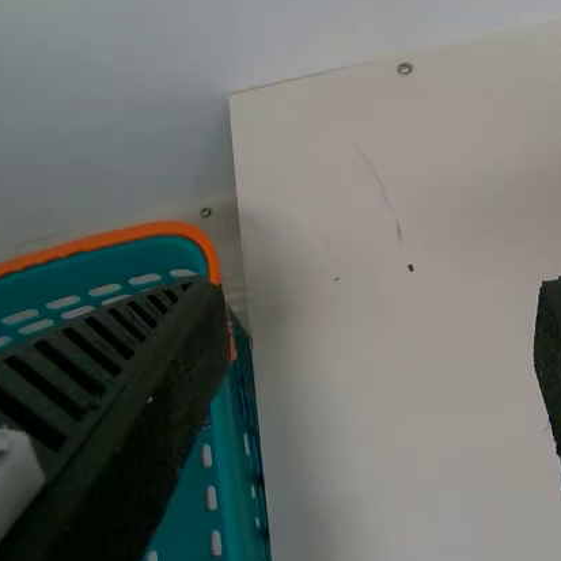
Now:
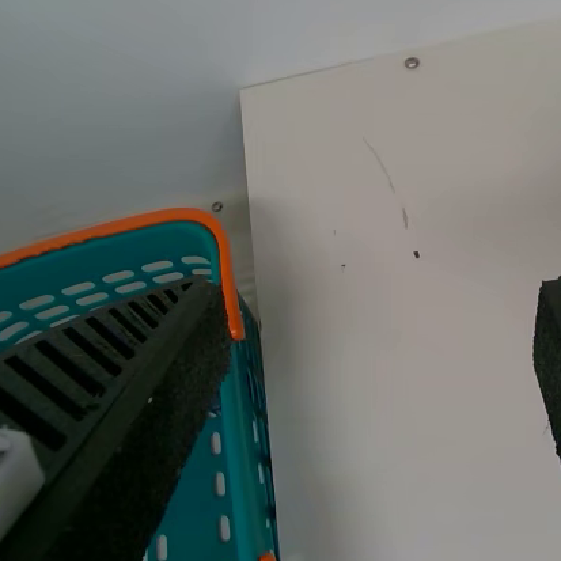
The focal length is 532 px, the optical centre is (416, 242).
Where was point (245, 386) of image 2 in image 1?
[235, 406]
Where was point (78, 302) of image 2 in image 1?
[63, 315]
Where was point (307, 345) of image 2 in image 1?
[299, 361]
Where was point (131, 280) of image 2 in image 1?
[118, 293]
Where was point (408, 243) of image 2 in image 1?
[401, 255]
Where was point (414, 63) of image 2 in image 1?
[408, 68]
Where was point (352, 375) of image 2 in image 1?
[345, 392]
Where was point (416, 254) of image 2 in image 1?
[410, 267]
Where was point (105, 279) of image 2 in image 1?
[90, 292]
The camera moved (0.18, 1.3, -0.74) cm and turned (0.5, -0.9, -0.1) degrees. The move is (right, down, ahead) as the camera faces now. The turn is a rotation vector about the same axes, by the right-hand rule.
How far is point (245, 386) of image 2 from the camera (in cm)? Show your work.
Same point in image 1: (235, 406)
Lens distortion: small
Corrected for the turn = (235, 406) rotated by (-0.5, 0.9, 0.1) degrees = (244, 410)
Disparity in y = 410 - 386 = 24 px
Pixels from centre = 410 - 242 = 168 px
Depth = (focal length × move down - pixels from centre × move ahead) / disparity = (532 × 1.3 - 168 × (-0.74)) / 24 = (691.6 - (-124.32)) / 24 = 815.92 / 24 = 34.0 cm
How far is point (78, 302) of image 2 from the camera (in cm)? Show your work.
Same point in image 1: (63, 315)
Lens distortion: too large to triangulate
Estimated depth ≈ 44.4 cm
